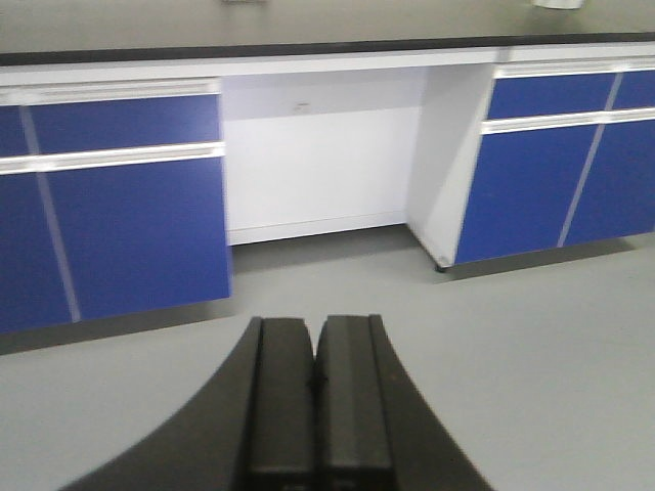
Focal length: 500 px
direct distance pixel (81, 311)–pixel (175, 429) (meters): 1.33
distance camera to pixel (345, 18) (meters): 1.33
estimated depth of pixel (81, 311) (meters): 1.28
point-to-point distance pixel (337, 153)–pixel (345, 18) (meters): 0.45
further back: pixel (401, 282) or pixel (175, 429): pixel (401, 282)
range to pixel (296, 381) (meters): 0.10
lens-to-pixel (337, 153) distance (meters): 1.66
